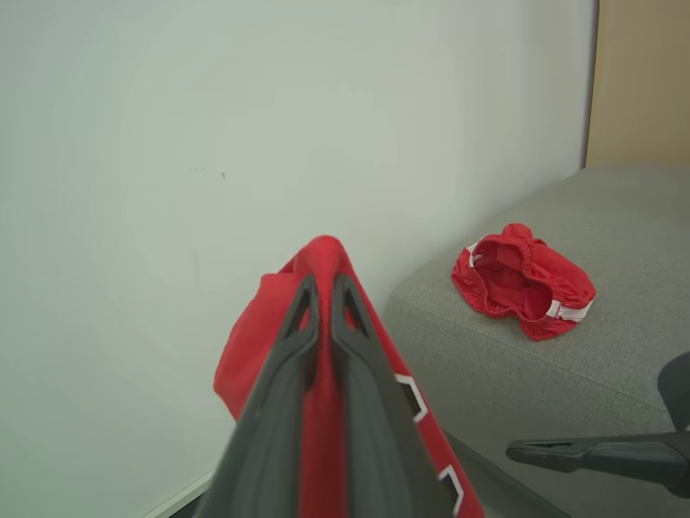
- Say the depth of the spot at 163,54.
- 45.7 cm
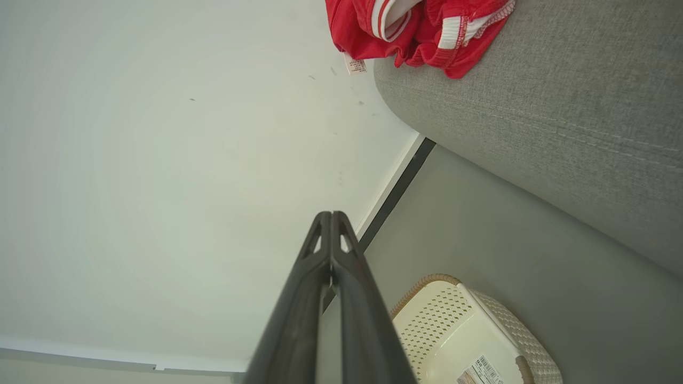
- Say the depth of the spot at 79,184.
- 56.7 cm
